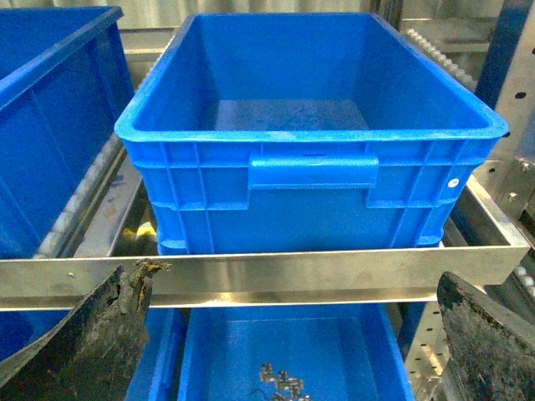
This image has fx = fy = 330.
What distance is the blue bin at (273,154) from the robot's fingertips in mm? 191
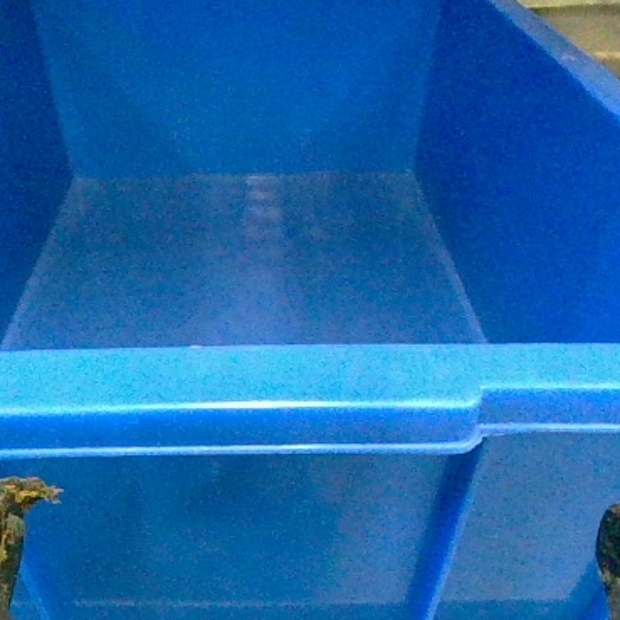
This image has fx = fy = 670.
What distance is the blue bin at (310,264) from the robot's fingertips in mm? 414
